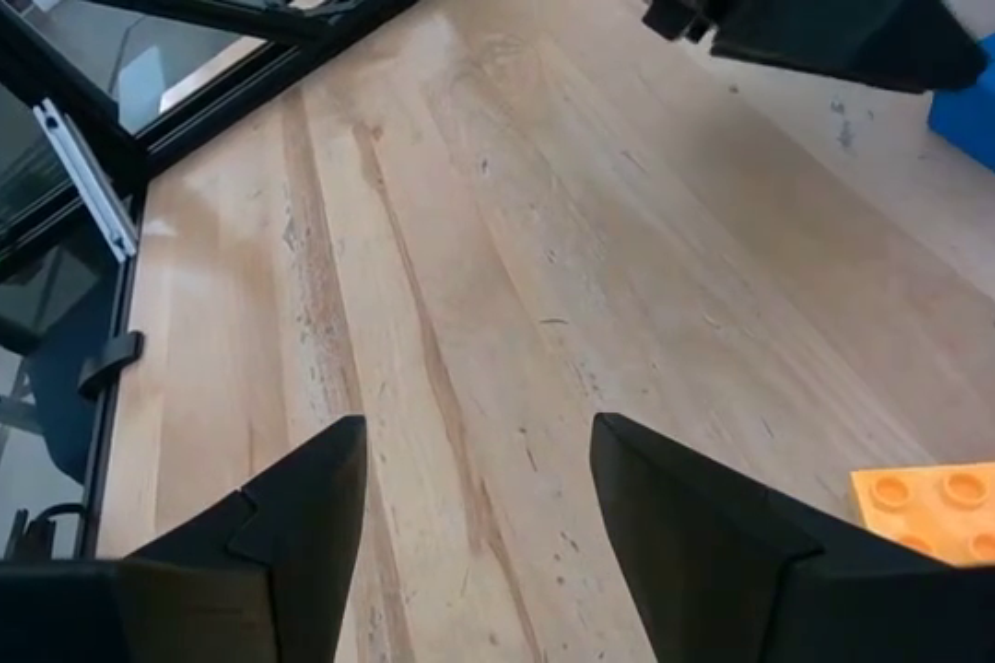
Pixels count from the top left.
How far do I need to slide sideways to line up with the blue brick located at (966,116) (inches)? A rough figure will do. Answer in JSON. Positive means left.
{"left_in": -7}

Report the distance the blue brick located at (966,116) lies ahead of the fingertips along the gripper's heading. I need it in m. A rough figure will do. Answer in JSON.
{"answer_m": 0.14}

